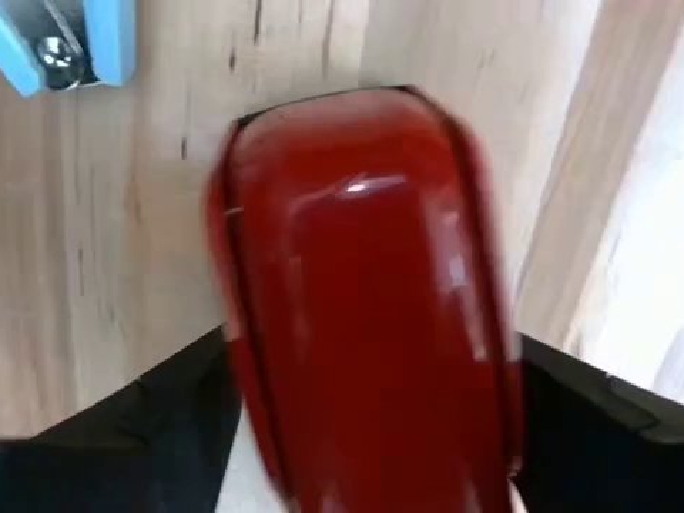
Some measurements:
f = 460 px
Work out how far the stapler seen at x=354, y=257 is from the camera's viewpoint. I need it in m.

The camera is 0.068 m from the stapler seen at x=354, y=257.

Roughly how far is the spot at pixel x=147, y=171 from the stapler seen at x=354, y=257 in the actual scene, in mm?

They're about 50 mm apart.

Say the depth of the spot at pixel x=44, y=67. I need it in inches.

Its depth is about 2.9 in.

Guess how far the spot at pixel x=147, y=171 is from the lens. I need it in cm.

It's about 9.0 cm away.

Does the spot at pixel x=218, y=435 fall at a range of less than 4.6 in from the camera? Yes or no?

Yes.

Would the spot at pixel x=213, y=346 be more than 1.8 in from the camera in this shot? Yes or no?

Yes.

